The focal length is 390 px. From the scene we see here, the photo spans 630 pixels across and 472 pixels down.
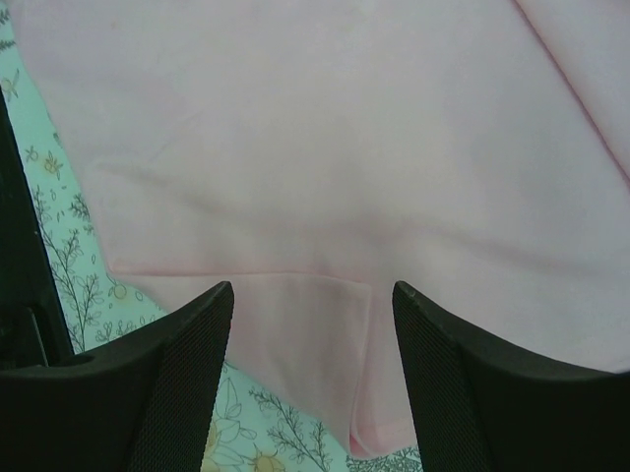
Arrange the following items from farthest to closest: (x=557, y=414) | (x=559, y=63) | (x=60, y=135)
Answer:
(x=60, y=135) > (x=559, y=63) > (x=557, y=414)

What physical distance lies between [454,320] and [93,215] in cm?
23.3

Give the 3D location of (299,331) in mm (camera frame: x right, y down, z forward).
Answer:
(-9, 53, 225)

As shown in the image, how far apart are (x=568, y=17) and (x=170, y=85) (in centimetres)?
22.2

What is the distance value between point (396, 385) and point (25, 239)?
0.257 meters

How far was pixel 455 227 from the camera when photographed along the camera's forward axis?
8.21 inches

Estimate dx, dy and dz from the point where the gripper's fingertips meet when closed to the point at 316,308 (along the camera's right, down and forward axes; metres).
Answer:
(0.002, 0.020, 0.074)

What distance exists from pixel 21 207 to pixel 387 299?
0.247 metres

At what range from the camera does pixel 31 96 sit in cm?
25.2

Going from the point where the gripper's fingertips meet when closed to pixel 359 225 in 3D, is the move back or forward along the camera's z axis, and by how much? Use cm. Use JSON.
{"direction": "forward", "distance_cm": 6.8}

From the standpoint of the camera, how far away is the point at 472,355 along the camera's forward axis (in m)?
0.079

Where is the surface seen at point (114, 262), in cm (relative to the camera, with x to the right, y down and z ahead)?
(-12.8, 1.4, 24.4)

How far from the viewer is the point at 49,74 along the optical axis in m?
0.250

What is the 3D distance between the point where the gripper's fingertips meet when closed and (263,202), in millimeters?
93

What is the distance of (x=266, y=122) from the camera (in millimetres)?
225

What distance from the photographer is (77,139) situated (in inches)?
9.73

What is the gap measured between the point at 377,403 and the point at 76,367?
0.182 metres

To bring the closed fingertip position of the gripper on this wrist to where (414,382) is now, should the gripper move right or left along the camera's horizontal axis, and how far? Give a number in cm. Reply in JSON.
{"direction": "right", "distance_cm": 3.2}

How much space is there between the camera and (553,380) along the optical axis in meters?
0.050

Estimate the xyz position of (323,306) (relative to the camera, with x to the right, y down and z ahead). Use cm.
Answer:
(0.5, 3.8, 22.2)

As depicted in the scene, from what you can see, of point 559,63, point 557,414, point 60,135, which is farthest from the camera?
point 60,135

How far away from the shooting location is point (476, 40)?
20.4 centimetres

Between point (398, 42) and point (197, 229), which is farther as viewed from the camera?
point (197, 229)

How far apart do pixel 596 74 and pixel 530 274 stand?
0.107 metres

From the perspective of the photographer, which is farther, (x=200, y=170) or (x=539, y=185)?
(x=200, y=170)

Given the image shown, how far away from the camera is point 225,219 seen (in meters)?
0.231

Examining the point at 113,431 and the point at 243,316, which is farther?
the point at 243,316
